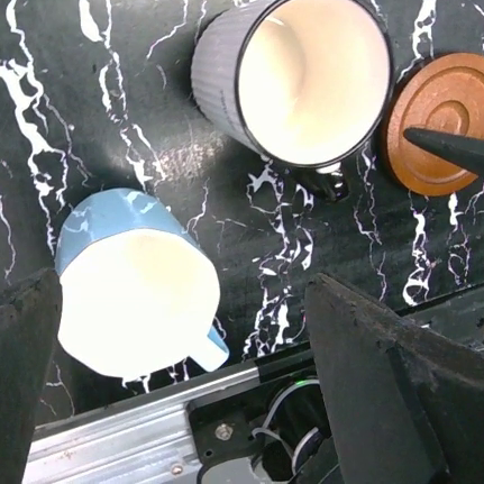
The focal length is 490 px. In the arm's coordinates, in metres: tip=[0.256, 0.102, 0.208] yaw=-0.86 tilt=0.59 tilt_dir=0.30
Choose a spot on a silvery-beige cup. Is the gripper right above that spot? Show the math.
Silvery-beige cup: at (291, 67)
Spot straight below the gripper: (110, 153)
Offset right in the image ≈ 0.124 m
Offset up in the image ≈ 0.053 m
Image right, in the arm's axes = (cos(yaw), sin(yaw)) = (cos(-0.86), sin(-0.86)) = (0.652, -0.758)
Image up, in the arm's axes = (-sin(yaw), cos(yaw)) = (0.758, 0.652)
Move = offset right * image right + offset up * image up = 0.124 * (0.652, -0.758) + 0.053 * (0.758, 0.652) = (0.121, -0.059) m
Target = tip + move = (0.256, 0.102) + (0.121, -0.059) = (0.377, 0.043) m
Distance to move = sqrt(0.121^2 + (-0.059)^2) = 0.135 m
Lined up (within 0.02 m)? 0.135 >= 0.02, so no
